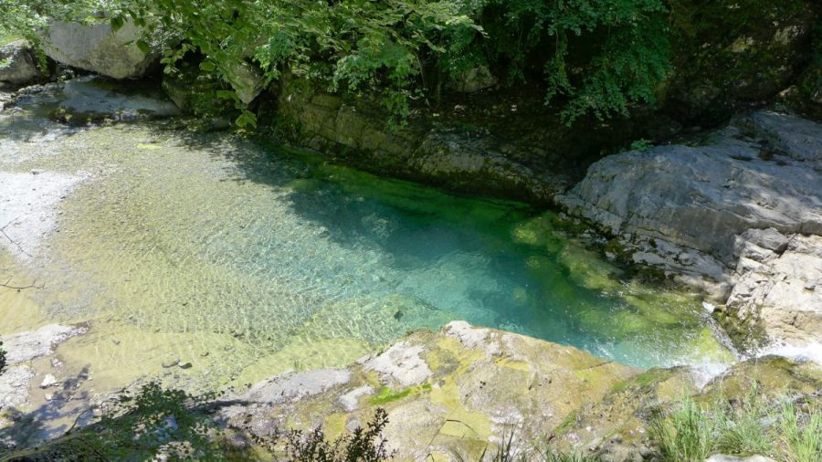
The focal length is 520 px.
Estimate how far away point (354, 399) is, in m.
4.844
